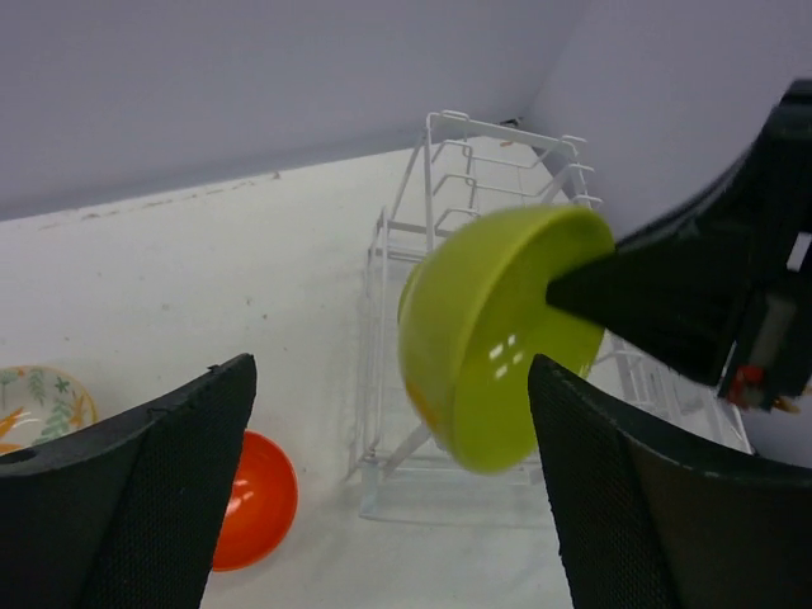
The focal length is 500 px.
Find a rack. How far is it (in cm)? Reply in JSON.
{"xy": [486, 168], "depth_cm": 80.6}
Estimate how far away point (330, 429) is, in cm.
53.9
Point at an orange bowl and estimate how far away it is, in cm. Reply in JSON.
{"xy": [260, 513], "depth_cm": 45.4}
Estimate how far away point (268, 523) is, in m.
0.44
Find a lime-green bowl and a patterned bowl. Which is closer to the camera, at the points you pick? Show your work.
Lime-green bowl: at (449, 358), depth ≈ 16.8 cm
Patterned bowl: at (46, 405), depth ≈ 45.1 cm
Depths: 16.8 < 45.1
Closer to the camera: lime-green bowl
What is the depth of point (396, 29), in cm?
61.2
